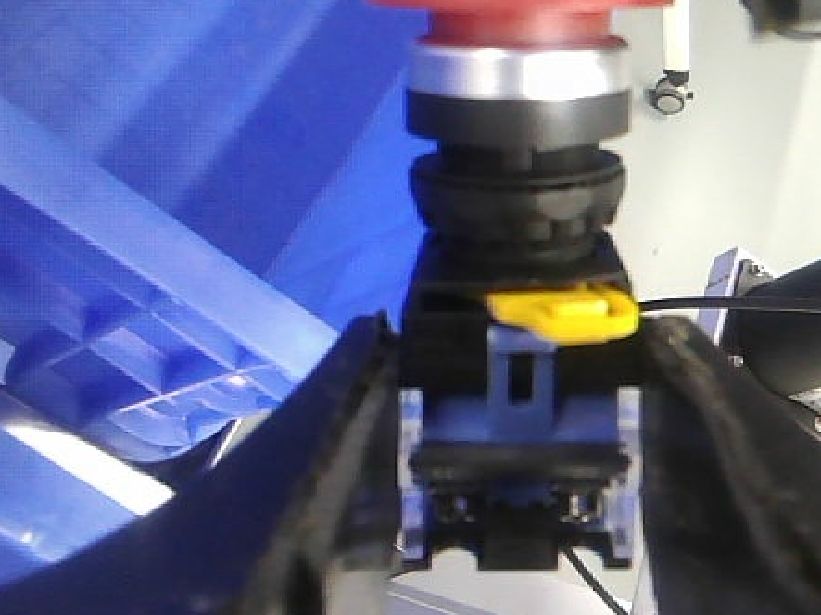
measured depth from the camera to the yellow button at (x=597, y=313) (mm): 113
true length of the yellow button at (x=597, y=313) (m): 0.018
